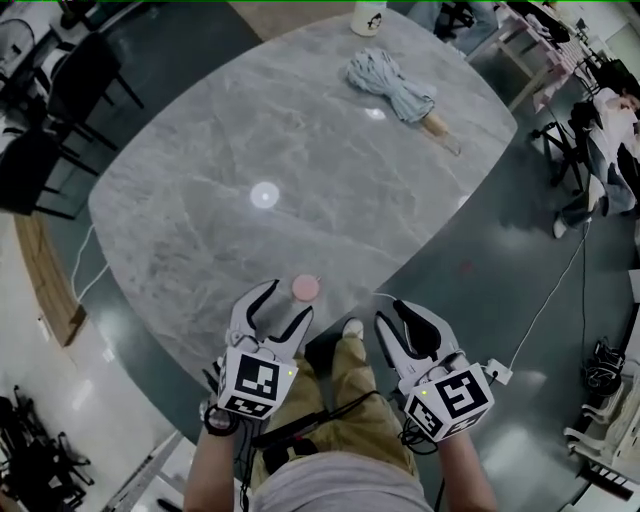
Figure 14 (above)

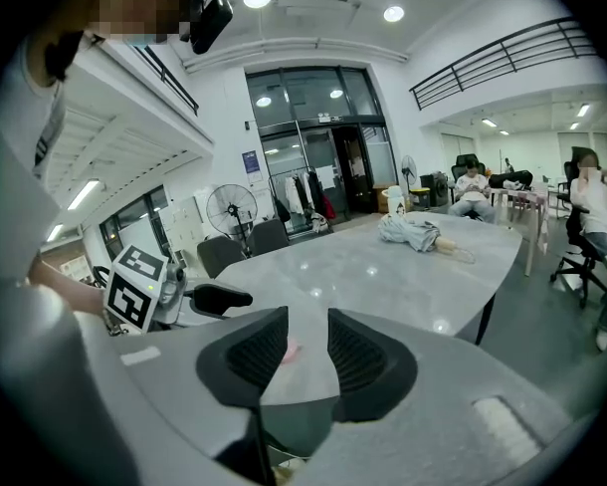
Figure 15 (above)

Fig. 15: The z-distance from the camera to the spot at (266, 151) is 2.9 m.
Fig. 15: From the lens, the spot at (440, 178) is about 2.7 m away.
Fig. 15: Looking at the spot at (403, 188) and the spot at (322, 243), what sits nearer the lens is the spot at (322, 243).
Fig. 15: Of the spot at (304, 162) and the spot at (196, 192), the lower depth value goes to the spot at (196, 192).
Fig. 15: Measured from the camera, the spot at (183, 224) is 2.4 m away.
